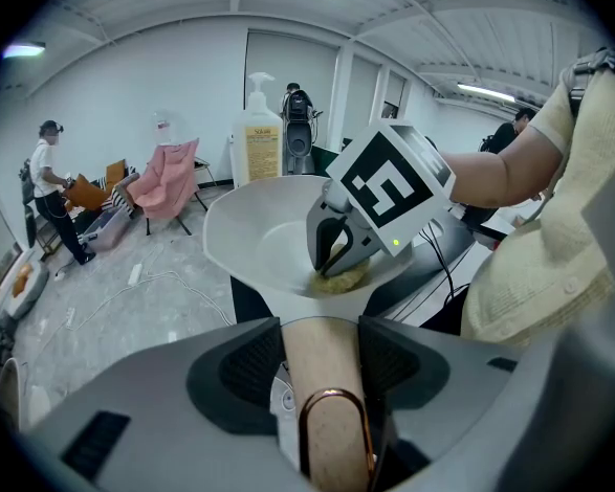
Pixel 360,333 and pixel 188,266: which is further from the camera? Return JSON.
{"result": "pixel 188,266"}
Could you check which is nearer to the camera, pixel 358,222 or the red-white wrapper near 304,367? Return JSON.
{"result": null}
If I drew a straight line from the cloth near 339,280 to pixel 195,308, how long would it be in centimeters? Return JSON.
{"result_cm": 114.9}
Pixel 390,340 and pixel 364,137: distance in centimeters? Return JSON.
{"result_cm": 11.6}
